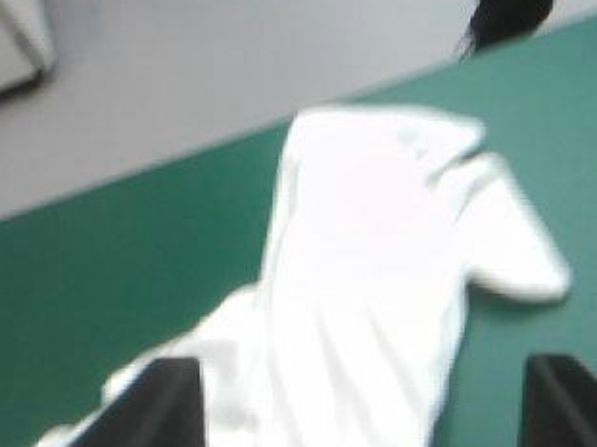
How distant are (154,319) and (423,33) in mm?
1377

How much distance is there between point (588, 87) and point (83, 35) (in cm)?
176.9

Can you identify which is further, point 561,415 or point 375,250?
point 375,250

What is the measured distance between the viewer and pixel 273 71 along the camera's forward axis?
1927 mm

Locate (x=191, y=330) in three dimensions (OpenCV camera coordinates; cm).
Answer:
(-6.6, 6.6, 59.5)

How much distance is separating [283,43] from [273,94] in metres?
0.16

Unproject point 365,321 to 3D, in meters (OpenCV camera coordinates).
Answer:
(0.038, 0.055, 0.538)

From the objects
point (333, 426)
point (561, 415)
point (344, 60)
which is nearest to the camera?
point (561, 415)

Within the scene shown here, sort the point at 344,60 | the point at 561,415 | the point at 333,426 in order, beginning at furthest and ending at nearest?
the point at 344,60 > the point at 333,426 > the point at 561,415

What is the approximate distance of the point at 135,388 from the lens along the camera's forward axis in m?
0.11

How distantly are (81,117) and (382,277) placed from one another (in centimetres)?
156.9

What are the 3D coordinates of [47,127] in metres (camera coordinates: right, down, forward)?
(-0.526, -0.204, 2.030)

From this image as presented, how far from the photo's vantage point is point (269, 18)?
205.5 cm

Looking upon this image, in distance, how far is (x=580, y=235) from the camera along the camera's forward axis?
1.803 ft

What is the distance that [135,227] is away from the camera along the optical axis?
2.195 ft

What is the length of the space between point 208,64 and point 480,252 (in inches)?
60.33

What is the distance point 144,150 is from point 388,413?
146.3 cm

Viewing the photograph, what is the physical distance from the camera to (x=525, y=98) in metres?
0.64

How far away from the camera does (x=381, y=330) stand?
526 millimetres

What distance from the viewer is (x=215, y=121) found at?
73.96 inches

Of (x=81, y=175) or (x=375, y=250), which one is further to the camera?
(x=81, y=175)

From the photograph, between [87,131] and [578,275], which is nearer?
[578,275]

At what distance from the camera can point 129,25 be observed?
2.19m
